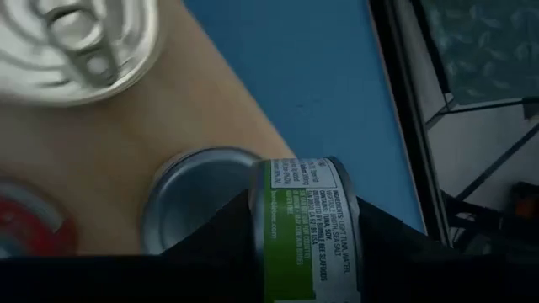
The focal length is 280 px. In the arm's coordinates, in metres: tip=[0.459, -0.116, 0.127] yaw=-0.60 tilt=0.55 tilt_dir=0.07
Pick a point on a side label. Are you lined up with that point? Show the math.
Side label: pixel (305, 202)
Where the gripper would land: (232, 175)
Gap right in the image ≈ -0.013 m (measured parallel to the ground, though from here the point appears right of the landing spot)
Gap up in the image ≈ 0.005 m (measured parallel to the ground, though from here the point appears below the landing spot)
Image right, in the arm's axes = (cos(yaw), sin(yaw)) = (cos(-0.60), sin(-0.60)) = (0.825, -0.565)
Image up, in the arm's axes = (-sin(yaw), cos(yaw)) = (0.565, 0.825)
Move = gap right × image right + gap up × image up = -0.013 × (0.825, -0.565) + 0.005 × (0.565, 0.825) = (-0.008, 0.011) m
Goal = tip + move = (0.459, -0.116) + (-0.008, 0.011) = (0.451, -0.105) m
Distance to move = √((-0.008)² + 0.011²) = 0.014 m
Lined up (within 0.02 m)? 0.014 < 0.02, so yes
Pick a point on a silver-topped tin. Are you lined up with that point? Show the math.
Silver-topped tin: pixel (198, 198)
Where the gripper would land: (232, 175)
Gap right in the image ≈ -0.032 m
Gap up in the image ≈ -0.005 m
Image right, in the arm's axes = (cos(yaw), sin(yaw)) = (cos(-0.60), sin(-0.60)) = (0.825, -0.565)
Image up, in the arm's axes = (-sin(yaw), cos(yaw)) = (0.565, 0.825)
Move = gap right × image right + gap up × image up = -0.032 × (0.825, -0.565) + (-0.005) × (0.565, 0.825) = (-0.029, 0.014) m
Goal = tip + move = (0.459, -0.116) + (-0.029, 0.014) = (0.430, -0.102) m
Distance to move = √((-0.029)² + 0.014²) = 0.032 m
Lined up (within 0.02 m)? 0.032 ≥ 0.02, so no
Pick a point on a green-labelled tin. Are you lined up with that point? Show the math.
Green-labelled tin: pixel (304, 223)
Where the gripper would land: (232, 175)
Gap right in the image ≈ -0.015 m (measured parallel to the ground, though from here the point appears right of the landing spot)
Gap up in the image ≈ -0.001 m
Image right, in the arm's axes = (cos(yaw), sin(yaw)) = (cos(-0.60), sin(-0.60)) = (0.825, -0.565)
Image up, in the arm's axes = (-sin(yaw), cos(yaw)) = (0.565, 0.825)
Move = gap right × image right + gap up × image up = -0.015 × (0.825, -0.565) + (-0.001) × (0.565, 0.825) = (-0.013, 0.008) m
Goal = tip + move = (0.459, -0.116) + (-0.013, 0.008) = (0.446, -0.108) m
Distance to move = √((-0.013)² + 0.008²) = 0.015 m
Lined up (within 0.02 m)? 0.015 < 0.02, so yes
